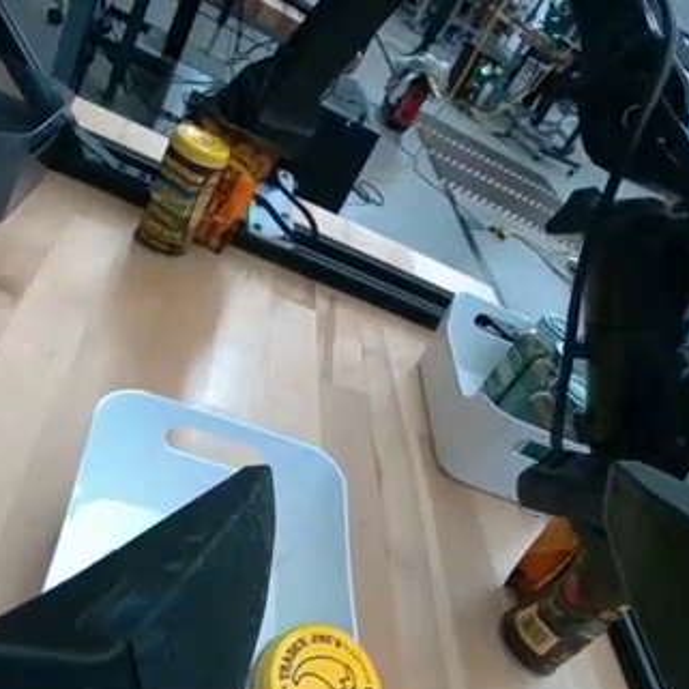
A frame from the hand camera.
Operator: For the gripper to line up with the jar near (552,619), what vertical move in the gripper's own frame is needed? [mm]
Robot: In the eye-in-hand camera, the up/down gap between the gripper's aim and the jar near (552,619) is 247 mm down.
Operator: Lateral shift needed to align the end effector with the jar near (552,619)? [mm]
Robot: The side offset from the fingertips to the jar near (552,619) works out to 111 mm to the right.
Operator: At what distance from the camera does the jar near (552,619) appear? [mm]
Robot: The distance from the camera to the jar near (552,619) is 452 mm.
